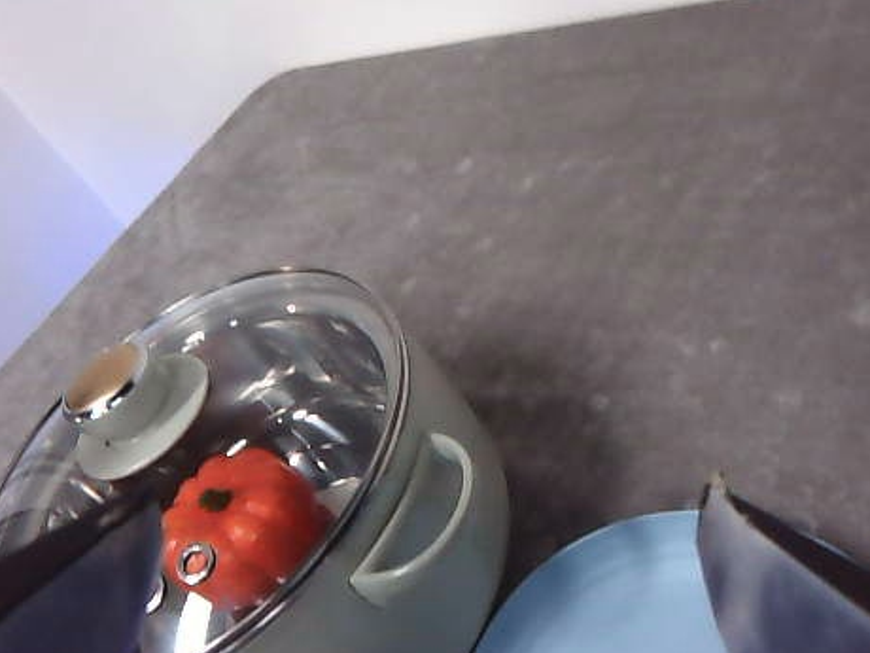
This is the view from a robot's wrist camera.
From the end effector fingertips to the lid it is 38 cm.
